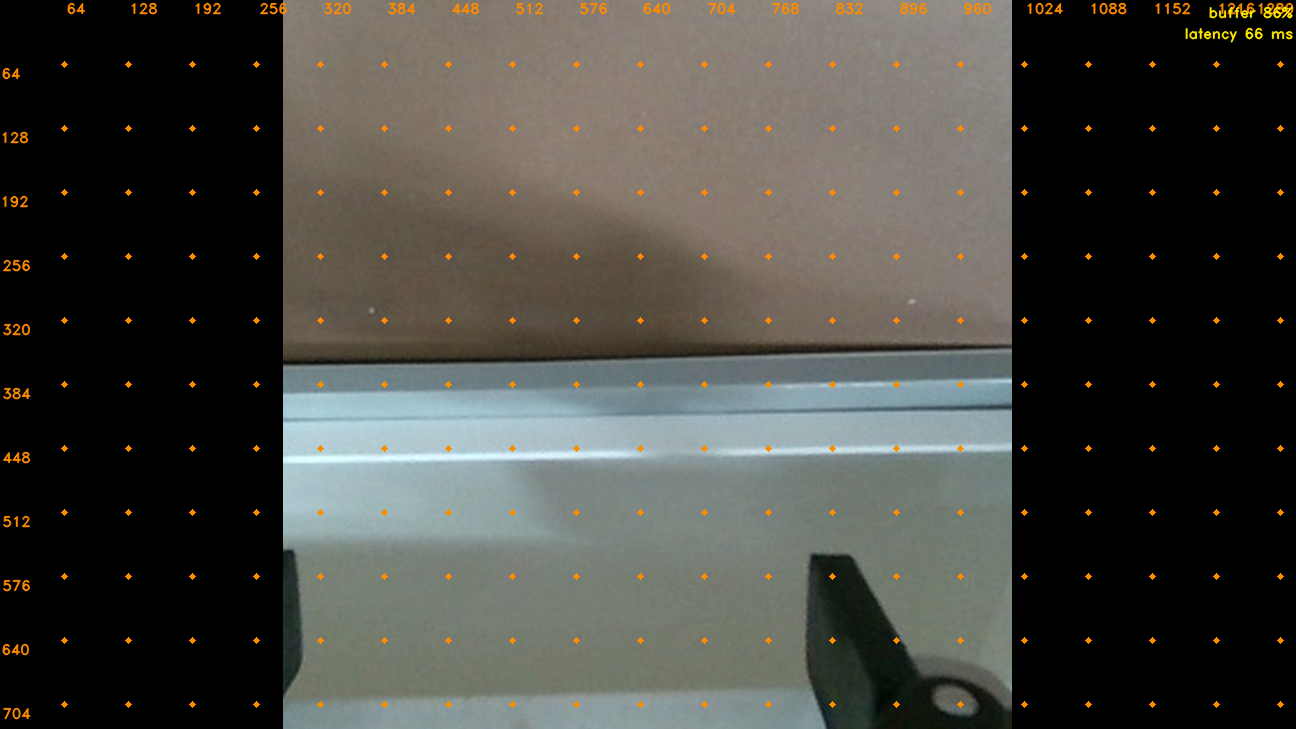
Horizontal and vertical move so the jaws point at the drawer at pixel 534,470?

0.5 centimetres left; 1.8 centimetres up

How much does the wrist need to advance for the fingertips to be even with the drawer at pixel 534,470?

approx. 2.4 centimetres

